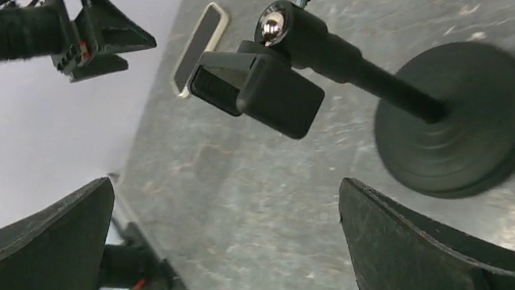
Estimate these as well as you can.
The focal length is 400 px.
1. The empty cradle at (258, 91) — depth? Roughly is fine.
roughly 0.16 m
2. Does reaching the empty cradle at (258, 91) mean moving the hand left or right?
right
